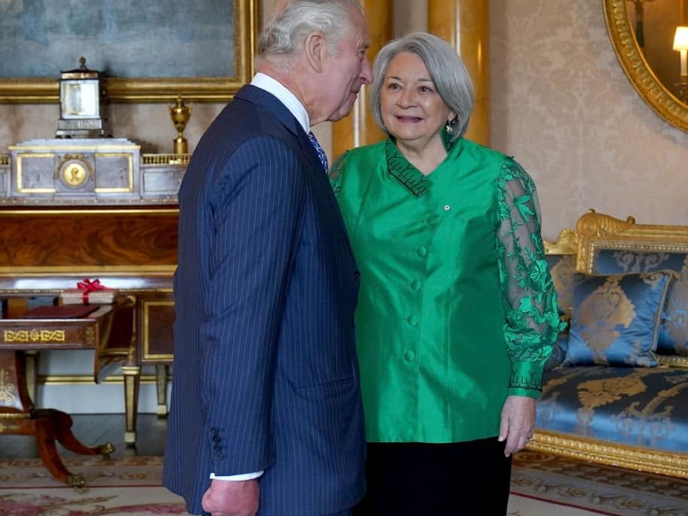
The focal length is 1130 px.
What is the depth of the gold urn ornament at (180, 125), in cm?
581.6
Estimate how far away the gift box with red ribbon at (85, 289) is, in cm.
537.5
